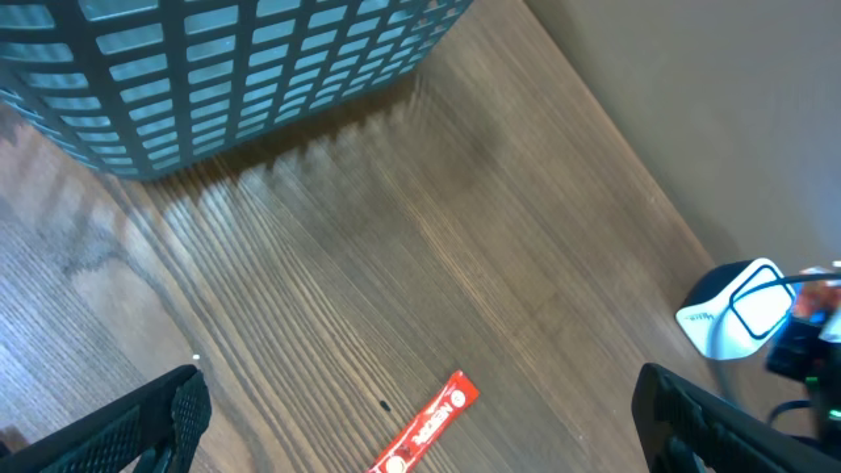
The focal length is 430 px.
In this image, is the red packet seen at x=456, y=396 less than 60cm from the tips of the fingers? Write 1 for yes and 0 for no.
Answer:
1
